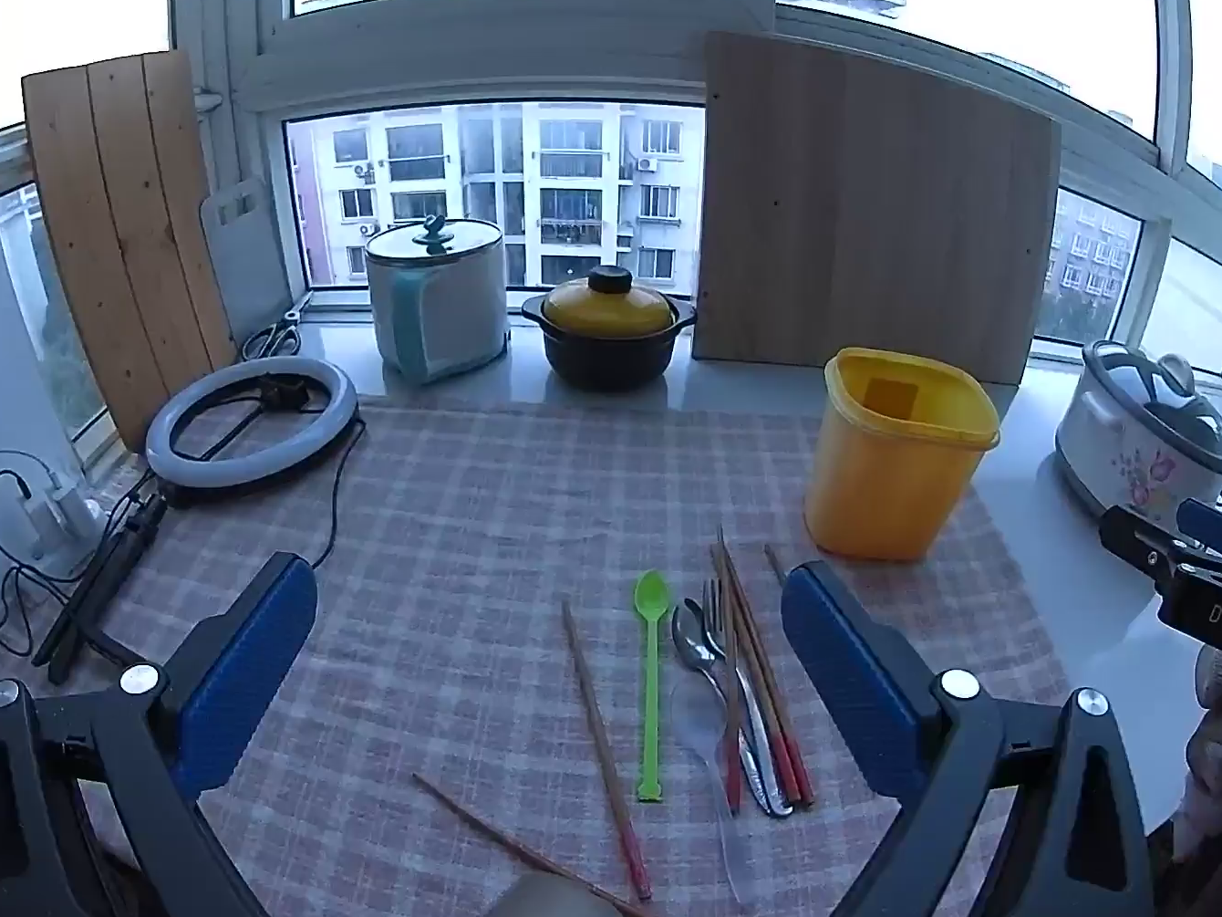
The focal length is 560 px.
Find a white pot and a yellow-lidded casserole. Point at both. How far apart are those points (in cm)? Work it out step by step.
White pot: pixel (442, 310), depth ≈ 60.3 cm
Yellow-lidded casserole: pixel (611, 328), depth ≈ 60.7 cm
Offset in the image plane ≈ 18.5 cm
Depth offset = 60.7 - 60.3 = 0.4 cm
Straight-line distance = √(offset in the image plane² + depth offset²) = √(18.5² + 0.4²) = 18.5 cm
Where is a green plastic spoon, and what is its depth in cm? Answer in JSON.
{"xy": [649, 684], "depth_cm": 32.8}
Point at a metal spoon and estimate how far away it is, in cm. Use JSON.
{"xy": [695, 639], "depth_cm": 36.0}
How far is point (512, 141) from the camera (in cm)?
71.6
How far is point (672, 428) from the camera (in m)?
0.58
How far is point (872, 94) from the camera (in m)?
0.52
